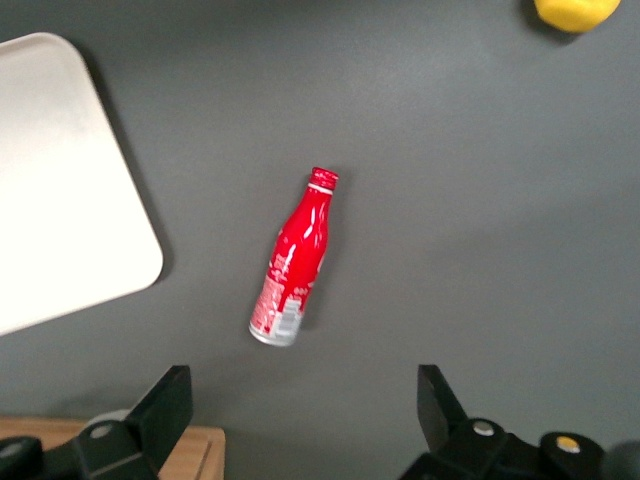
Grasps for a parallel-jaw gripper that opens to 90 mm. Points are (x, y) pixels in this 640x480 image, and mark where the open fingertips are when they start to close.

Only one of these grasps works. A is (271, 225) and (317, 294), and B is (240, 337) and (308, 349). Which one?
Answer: A

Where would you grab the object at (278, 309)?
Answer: [[264, 243], [330, 264]]

